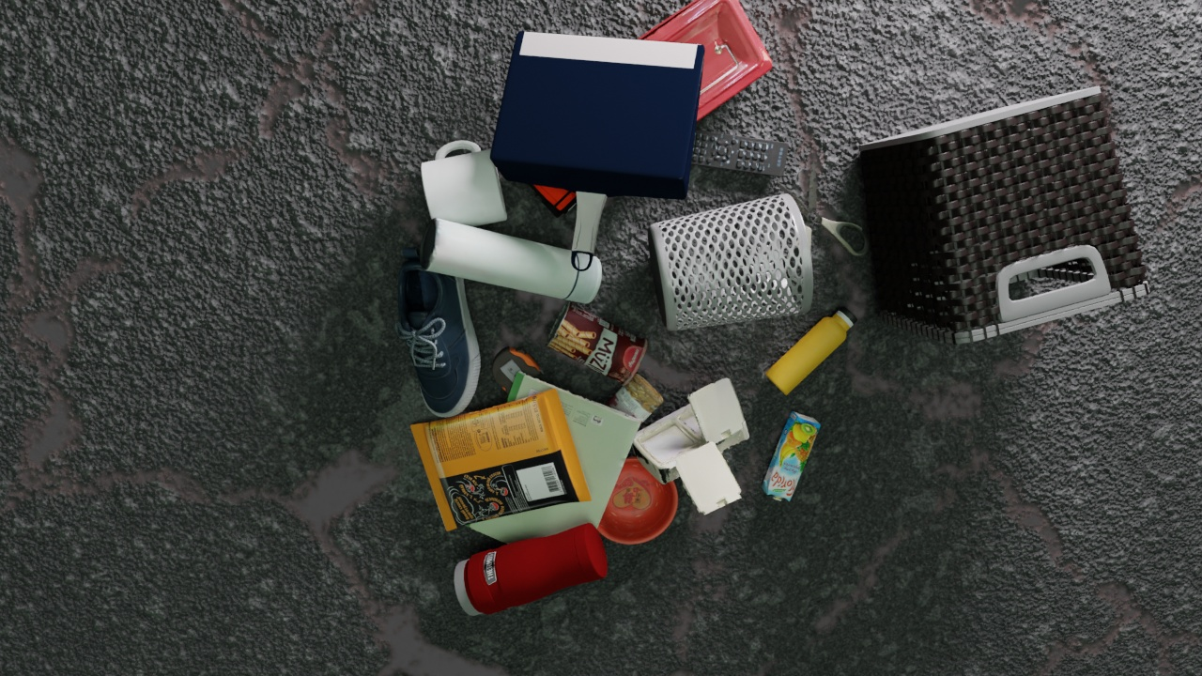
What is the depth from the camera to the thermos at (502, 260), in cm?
110.0
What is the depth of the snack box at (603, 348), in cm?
116.5
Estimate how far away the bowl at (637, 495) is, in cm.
122.9
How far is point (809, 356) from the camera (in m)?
1.18
